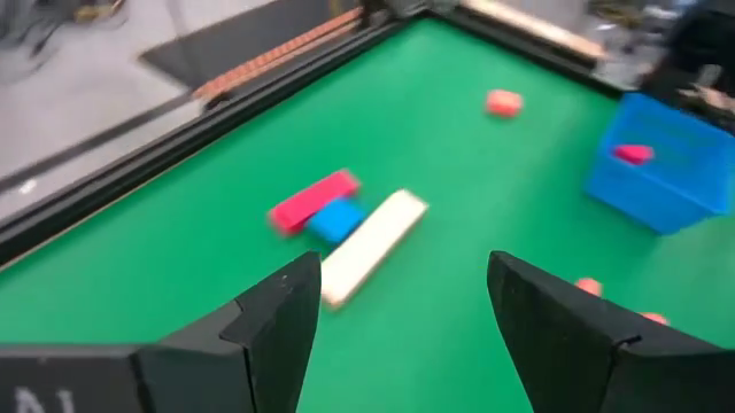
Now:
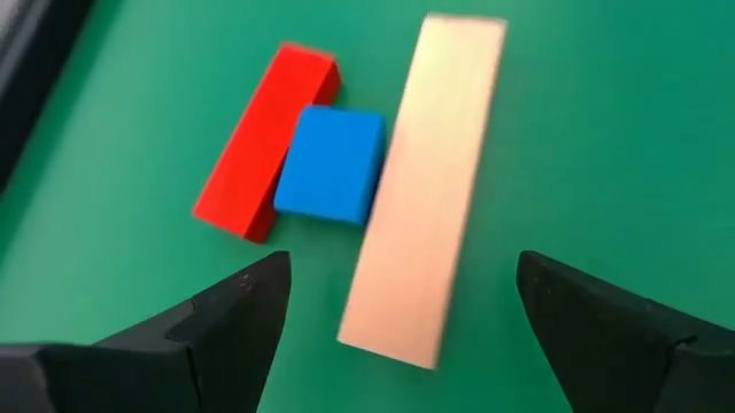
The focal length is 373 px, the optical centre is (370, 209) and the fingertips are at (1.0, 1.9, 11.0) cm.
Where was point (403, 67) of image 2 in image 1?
[382, 200]
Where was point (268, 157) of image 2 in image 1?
[311, 207]
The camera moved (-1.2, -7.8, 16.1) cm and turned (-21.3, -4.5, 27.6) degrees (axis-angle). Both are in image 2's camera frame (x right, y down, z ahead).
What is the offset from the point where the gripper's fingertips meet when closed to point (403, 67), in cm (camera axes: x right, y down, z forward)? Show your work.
Same point in image 1: (382, 200)
Lens distortion: small
With the camera's turn undone = (382, 200) rotated by (21.3, 4.5, -27.6) degrees = (372, 46)
Shift in x = 372 - 403 = -31 px
Pixels from centre = 372 - 370 = 2 px
Depth = (focal length * move right - pixels from centre * move ahead) / shift = (373 * (-1.2) - 2 * 16.1) / (-31) = (-447.6 - 32.2) / (-31) = -479.8 / (-31) = 15.5 cm
Right of the camera = (x - centre x) * depth / focal length = (403 - 370) * 15.5 / 373 = 1.4 cm
Down from the camera = (y - centre y) * depth / focal length = (67 - 209) * 15.5 / 373 = -5.9 cm
From the fingertips = (right, down, depth) - fingertips = (1.4, -5.9, 15.5) - (1.0, 1.9, 11.0) = (0.4, -7.8, 4.5) cm
Between the fingers? no
